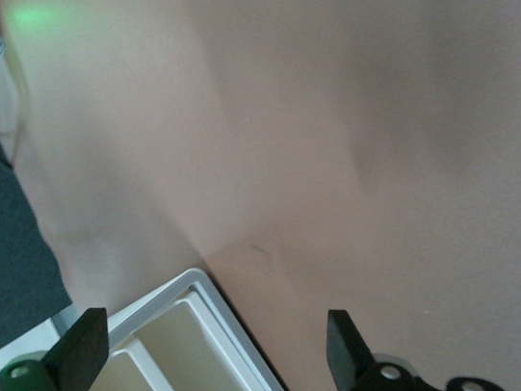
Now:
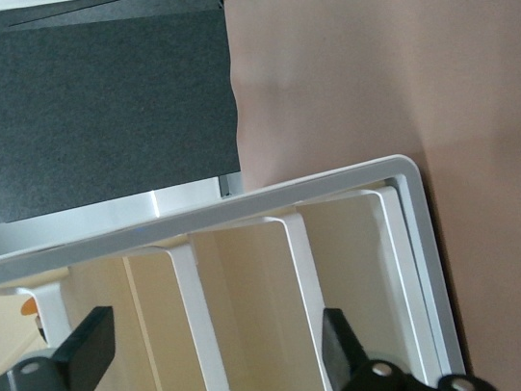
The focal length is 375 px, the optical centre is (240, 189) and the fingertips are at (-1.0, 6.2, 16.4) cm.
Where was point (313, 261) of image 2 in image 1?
[165, 378]
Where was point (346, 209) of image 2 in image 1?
[170, 320]
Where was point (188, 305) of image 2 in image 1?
out of view
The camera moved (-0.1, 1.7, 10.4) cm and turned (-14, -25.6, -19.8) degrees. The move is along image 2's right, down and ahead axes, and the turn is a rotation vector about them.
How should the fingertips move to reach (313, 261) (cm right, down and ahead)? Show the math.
Match in image 1: (165, 378)
Lens distortion: too large to triangulate
Depth ~ 21.9 cm
Right of the camera = (x - centre x) * depth / focal length = (313 - 240) * 21.9 / 375 = 4.3 cm
Down from the camera = (y - centre y) * depth / focal length = (261 - 189) * 21.9 / 375 = 4.2 cm
Offset = (right, down, depth) - fingertips = (4.3, 4.2, 21.9) - (-1.0, 6.2, 16.4) = (5.3, -2.0, 5.5) cm
Between the fingers? no
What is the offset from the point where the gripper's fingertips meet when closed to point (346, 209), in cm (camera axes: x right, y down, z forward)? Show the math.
Match in image 1: (170, 320)
Lens distortion: small, but the point shifts too little to triangulate reliably
Depth ~ 24.8 cm
Right of the camera = (x - centre x) * depth / focal length = (346 - 240) * 24.8 / 375 = 7.0 cm
Down from the camera = (y - centre y) * depth / focal length = (209 - 189) * 24.8 / 375 = 1.3 cm
Offset = (right, down, depth) - fingertips = (7.0, 1.3, 24.8) - (-1.0, 6.2, 16.4) = (8.0, -4.9, 8.4) cm
Between the fingers? no
